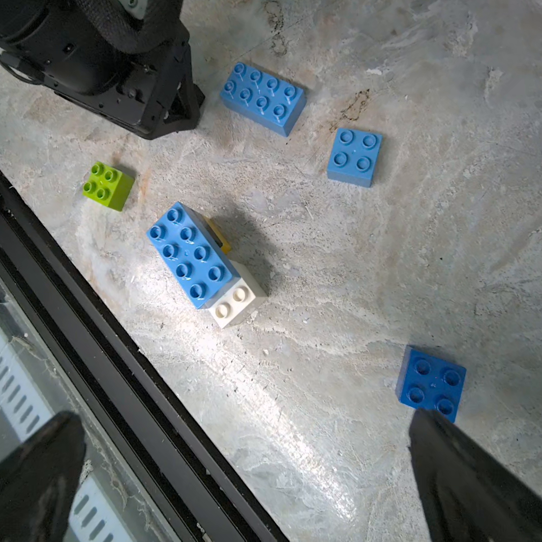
Prompt: In a left-right flipped copy of this picture, which side would the white brick at (233,304) be on relative to the lime green brick at (109,185), right or left?
Response: Left.

Prompt: If the white brick at (233,304) is to end up where the lime green brick at (109,185) is now, must it go right or left in the camera view?
Response: Left.

Prompt: Suppose the photo is turned upside down. Does the white brick at (233,304) end up nearer the top than the lime green brick at (109,185)?
Response: Yes.

Prompt: If the photo is revealed on screen with a downward wipe, which of the lime green brick at (109,185) or the white brick at (233,304) shows up first?
Response: The lime green brick.

Prompt: After a horizontal flip of this photo, the gripper would be on which side of the darker blue square brick at (431,385): left or right?
Response: Right.

